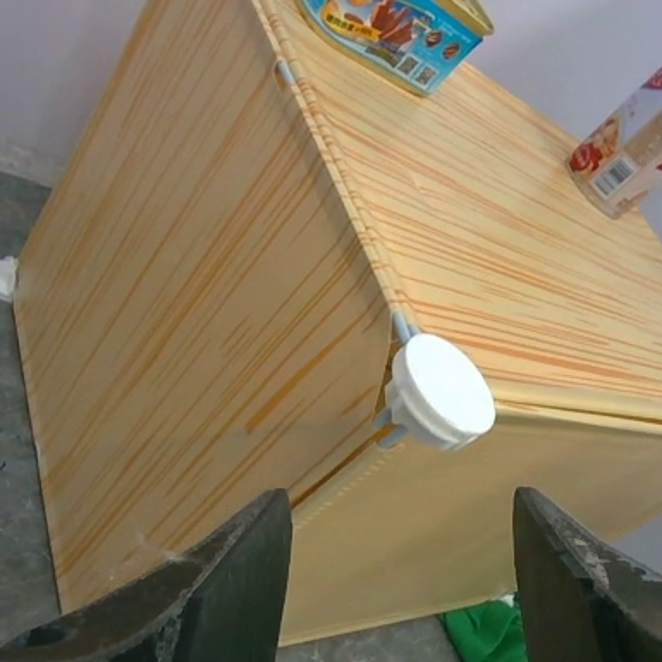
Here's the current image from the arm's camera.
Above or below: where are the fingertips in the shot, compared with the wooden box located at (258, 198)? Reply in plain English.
In the shot, the fingertips are below the wooden box located at (258, 198).

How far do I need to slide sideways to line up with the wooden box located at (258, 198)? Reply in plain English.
Maybe 5.7cm to the left.

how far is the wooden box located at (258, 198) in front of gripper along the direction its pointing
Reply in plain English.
15.9cm more.

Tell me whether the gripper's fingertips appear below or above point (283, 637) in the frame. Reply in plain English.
The gripper's fingertips appear above point (283, 637) in the frame.

